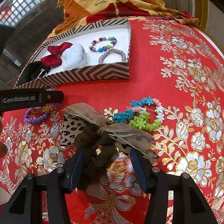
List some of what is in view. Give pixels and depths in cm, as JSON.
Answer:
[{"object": "brown scrunchie", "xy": [94, 149], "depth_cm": 12.6}, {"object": "gauzy ribbon bow", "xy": [87, 111], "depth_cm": 13.3}]

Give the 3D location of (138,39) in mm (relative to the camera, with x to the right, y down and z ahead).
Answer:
(68, -185, 219)

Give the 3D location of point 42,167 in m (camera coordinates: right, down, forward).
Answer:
(-0.120, 0.094, 0.137)

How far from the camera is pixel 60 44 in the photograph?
0.250 m

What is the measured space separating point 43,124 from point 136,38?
0.295 meters

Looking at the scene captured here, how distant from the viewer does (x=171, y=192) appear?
9.0 centimetres

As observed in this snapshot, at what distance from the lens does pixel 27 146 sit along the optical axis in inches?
6.35

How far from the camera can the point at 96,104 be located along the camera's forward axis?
16.2 centimetres

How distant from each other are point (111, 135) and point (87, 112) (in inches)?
1.66

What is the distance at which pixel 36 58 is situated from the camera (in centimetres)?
27.9

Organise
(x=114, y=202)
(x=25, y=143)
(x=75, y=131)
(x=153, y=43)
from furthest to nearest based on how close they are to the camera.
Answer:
(x=153, y=43) > (x=25, y=143) > (x=75, y=131) > (x=114, y=202)

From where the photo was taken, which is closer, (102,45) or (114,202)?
(114,202)

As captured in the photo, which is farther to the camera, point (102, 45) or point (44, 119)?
point (102, 45)

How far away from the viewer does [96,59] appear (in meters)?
0.204

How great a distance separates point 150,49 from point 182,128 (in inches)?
6.86

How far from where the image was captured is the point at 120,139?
0.114 meters

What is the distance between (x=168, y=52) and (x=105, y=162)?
0.791 feet

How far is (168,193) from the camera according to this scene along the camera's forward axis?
4.6 centimetres
